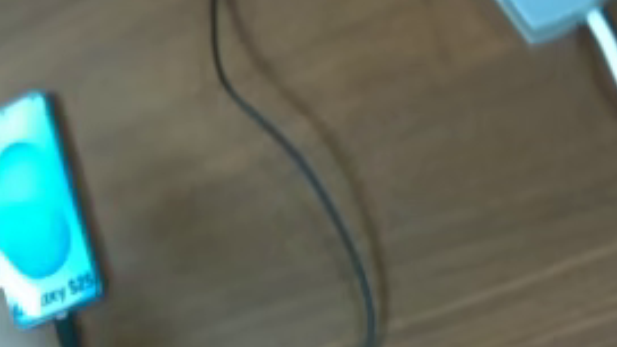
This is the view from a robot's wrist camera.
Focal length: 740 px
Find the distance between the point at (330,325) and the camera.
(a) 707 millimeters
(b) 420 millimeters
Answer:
(b)
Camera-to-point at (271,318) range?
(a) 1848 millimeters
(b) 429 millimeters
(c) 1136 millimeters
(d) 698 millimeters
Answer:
(b)
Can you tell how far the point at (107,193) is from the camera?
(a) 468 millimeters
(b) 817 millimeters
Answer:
(a)
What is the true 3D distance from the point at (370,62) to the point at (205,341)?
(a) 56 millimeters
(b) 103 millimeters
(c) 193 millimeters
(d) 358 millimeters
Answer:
(c)
